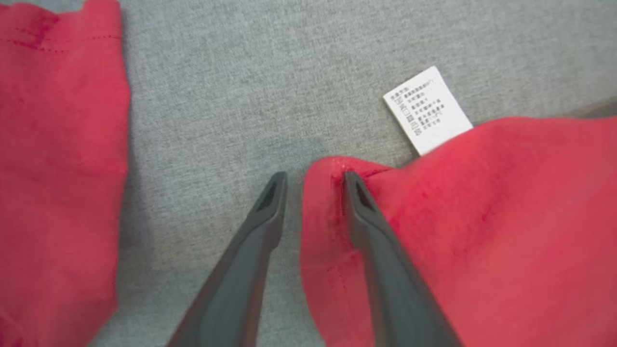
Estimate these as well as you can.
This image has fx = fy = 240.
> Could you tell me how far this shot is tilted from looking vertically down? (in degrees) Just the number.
3
